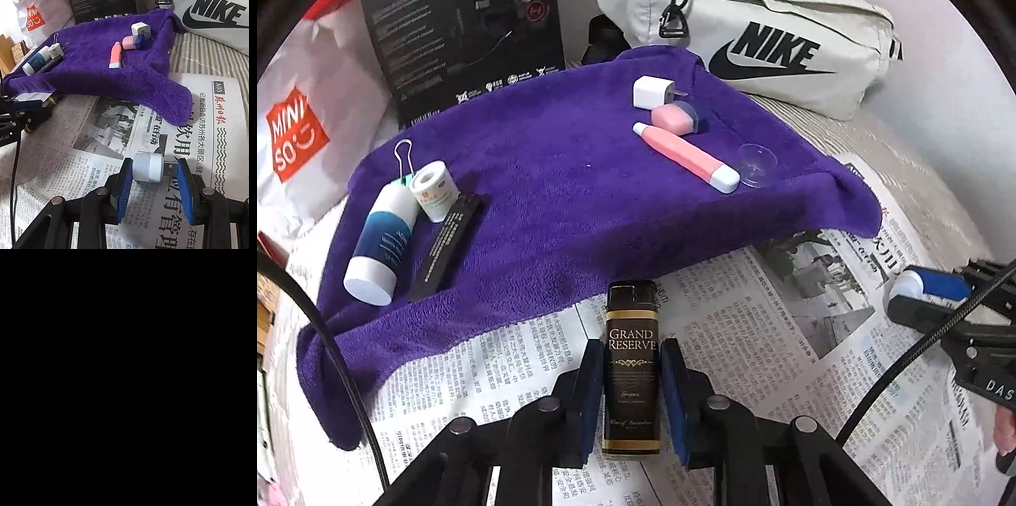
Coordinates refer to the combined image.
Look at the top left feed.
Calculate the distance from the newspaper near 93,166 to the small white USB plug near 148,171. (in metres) roughly 0.061 metres
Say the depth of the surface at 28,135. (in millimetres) I'd say 191 millimetres.
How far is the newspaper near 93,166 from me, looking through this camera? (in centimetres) The camera is 14.1 centimetres from the newspaper near 93,166.
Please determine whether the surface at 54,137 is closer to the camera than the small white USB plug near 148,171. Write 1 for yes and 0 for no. 0
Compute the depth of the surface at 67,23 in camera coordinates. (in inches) 15.6 inches.
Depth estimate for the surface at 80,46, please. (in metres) Estimated at 0.301 metres.
